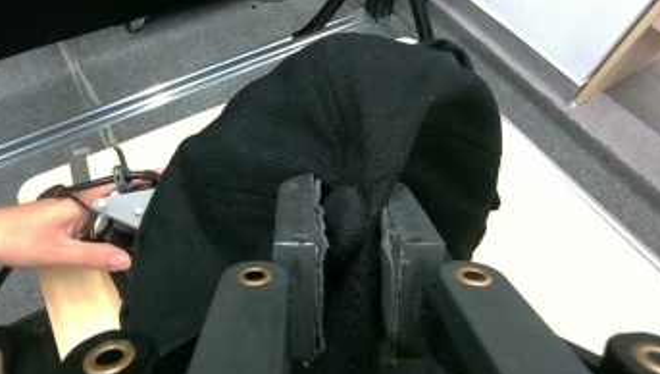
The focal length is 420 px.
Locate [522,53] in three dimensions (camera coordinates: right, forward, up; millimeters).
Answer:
(695, 1549, 486)

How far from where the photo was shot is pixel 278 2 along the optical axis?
5.446ft

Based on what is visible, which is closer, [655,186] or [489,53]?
[655,186]

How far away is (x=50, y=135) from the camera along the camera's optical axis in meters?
1.21

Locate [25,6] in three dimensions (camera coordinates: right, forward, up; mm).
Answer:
(-878, 1142, 520)

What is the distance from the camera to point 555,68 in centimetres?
148.0

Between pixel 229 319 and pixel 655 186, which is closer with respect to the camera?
pixel 229 319

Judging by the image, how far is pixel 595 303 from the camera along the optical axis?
0.47 metres

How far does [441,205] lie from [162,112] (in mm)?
1310

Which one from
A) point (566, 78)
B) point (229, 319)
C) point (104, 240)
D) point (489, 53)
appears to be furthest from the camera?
point (489, 53)

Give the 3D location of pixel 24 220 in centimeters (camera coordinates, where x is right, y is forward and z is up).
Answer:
(-26.0, 33.8, -2.9)

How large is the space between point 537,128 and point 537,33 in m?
0.34

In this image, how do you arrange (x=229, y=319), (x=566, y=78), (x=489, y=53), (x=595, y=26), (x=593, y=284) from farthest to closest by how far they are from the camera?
(x=489, y=53) > (x=566, y=78) > (x=595, y=26) > (x=593, y=284) > (x=229, y=319)

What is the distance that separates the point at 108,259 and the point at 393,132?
320 mm

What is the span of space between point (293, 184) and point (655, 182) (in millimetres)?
1611

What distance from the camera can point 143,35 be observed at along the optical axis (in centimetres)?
148.6

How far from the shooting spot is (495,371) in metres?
0.05

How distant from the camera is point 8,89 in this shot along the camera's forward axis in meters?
1.29

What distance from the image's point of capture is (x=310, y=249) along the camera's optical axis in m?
0.08

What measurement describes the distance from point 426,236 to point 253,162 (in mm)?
62

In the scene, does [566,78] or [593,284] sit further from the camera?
[566,78]

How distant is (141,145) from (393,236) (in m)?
0.50

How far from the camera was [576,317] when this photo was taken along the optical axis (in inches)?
18.04
